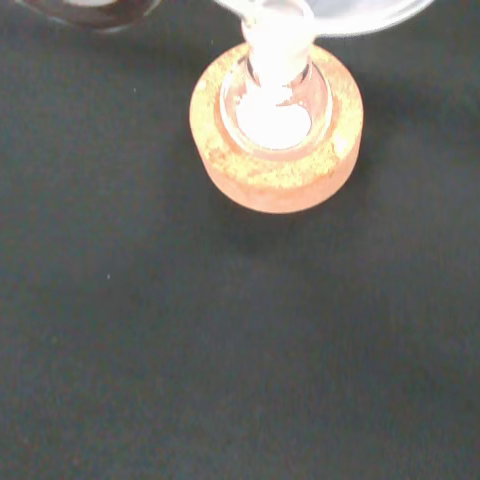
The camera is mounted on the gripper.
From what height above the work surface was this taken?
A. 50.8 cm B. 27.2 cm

B

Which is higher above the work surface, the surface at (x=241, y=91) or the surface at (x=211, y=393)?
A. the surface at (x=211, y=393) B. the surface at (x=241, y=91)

B

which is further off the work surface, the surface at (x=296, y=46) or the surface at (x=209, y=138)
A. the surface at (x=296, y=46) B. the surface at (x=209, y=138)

A

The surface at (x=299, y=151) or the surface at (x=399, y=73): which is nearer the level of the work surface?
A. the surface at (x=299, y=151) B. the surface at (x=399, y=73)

B

